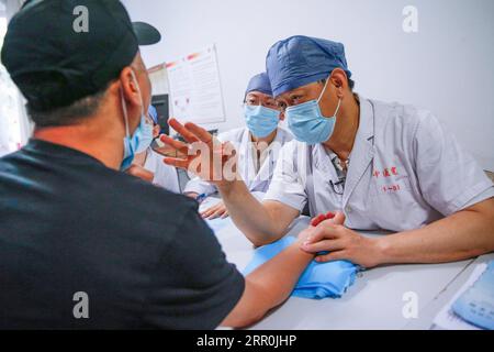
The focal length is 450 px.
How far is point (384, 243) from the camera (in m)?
0.98
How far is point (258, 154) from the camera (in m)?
1.94
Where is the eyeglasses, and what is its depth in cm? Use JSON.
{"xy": [260, 101], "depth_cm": 177.5}
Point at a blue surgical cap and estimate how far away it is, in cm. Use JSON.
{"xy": [303, 62], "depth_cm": 116.1}
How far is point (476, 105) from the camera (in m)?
1.55
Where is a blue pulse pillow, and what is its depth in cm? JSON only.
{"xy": [312, 275], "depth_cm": 91.9}
